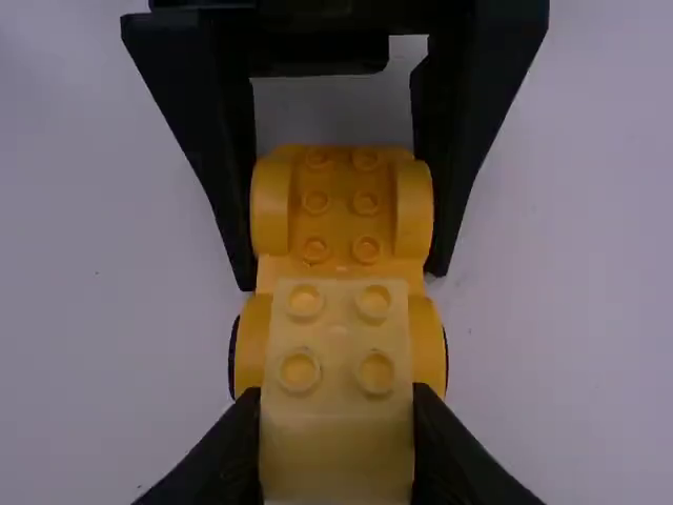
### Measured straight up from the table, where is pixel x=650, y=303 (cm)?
0.0 centimetres

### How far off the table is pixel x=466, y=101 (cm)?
5.7 centimetres

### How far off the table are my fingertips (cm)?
4.1 centimetres

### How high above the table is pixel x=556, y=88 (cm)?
0.0 centimetres

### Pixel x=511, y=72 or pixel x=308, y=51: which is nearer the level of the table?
pixel x=308, y=51

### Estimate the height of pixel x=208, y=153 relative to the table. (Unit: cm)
5.0 centimetres

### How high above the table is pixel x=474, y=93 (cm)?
5.9 centimetres

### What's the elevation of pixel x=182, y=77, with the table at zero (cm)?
6.6 centimetres

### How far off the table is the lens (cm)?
14.2 centimetres

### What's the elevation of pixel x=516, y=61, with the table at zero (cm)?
6.5 centimetres

